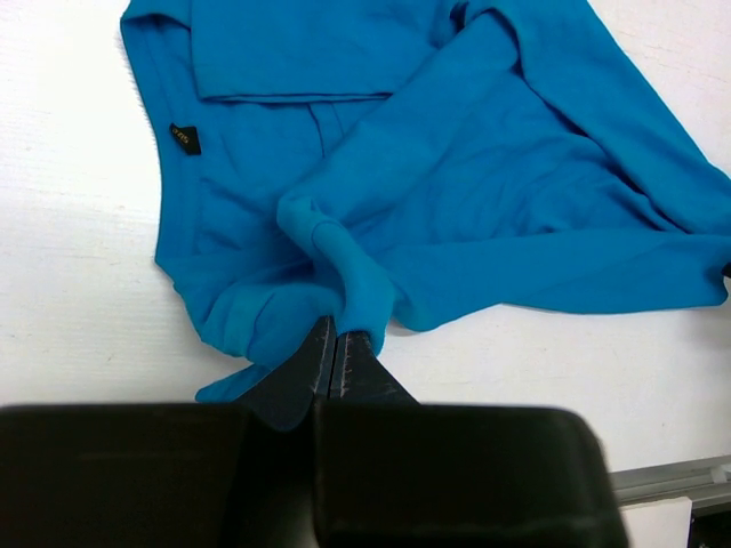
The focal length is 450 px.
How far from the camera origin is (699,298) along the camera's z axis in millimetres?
418

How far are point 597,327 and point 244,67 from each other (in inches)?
13.84

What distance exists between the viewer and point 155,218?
263mm

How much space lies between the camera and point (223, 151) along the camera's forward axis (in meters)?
0.27

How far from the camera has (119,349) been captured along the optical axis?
0.26 meters

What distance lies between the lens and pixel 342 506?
3.0 centimetres

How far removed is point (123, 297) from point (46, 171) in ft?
0.26

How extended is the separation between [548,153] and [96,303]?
0.34 m

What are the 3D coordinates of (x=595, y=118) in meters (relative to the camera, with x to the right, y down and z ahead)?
(0.194, -0.130, 0.361)

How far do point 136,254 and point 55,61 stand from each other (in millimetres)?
111

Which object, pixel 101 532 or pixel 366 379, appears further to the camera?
pixel 366 379

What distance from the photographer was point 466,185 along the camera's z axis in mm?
327

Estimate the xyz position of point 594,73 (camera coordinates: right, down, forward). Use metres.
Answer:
(0.193, -0.166, 0.359)

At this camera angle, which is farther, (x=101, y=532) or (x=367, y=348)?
(x=367, y=348)

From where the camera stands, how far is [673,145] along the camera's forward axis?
383mm

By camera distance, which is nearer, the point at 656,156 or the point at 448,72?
the point at 448,72

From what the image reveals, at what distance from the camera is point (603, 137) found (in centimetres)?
36.4

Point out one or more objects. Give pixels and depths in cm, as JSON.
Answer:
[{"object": "blue t-shirt", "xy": [457, 171], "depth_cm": 32.4}]
